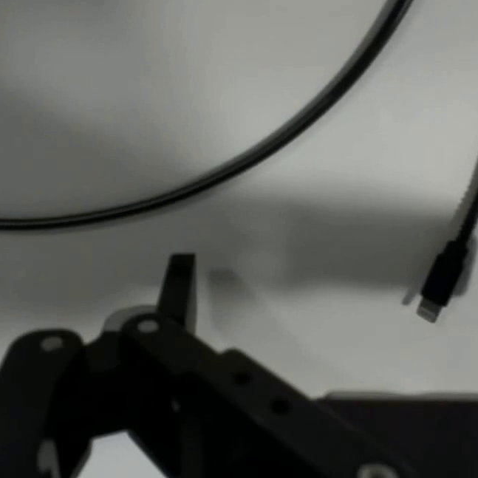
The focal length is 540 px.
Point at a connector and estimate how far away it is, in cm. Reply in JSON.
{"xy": [444, 273], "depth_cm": 16.5}
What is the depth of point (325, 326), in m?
0.181
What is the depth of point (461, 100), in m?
0.152
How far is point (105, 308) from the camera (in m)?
0.179
